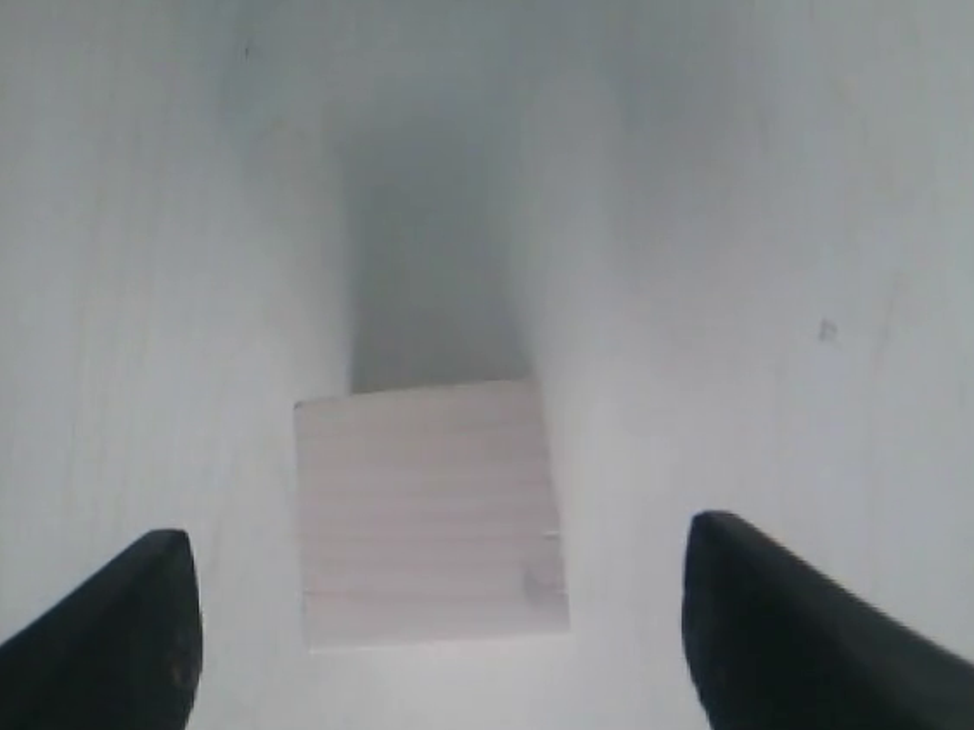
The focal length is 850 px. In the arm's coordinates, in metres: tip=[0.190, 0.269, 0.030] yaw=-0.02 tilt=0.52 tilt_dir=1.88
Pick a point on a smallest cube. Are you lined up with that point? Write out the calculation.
Smallest cube: pixel (429, 511)
Spot straight below the gripper: (445, 578)
Error right in the image ≈ -0.003 m
Error up in the image ≈ 0.010 m
Image right, in the arm's axes = (cos(yaw), sin(yaw)) = (cos(-0.02), sin(-0.02)) = (1.000, -0.020)
Image up, in the arm's axes = (-sin(yaw), cos(yaw)) = (0.020, 1.000)
Move = error right × image right + error up × image up = -0.003 × (1.000, -0.020) + 0.010 × (0.020, 1.000) = (-0.003, 0.010) m
Target = tip + move = (0.190, 0.269) + (-0.003, 0.010) = (0.187, 0.279) m
Length of the move = √((-0.003)² + 0.010²) = 0.010 m
Lined up (within 0.02 m)? 0.010 < 0.02, so yes
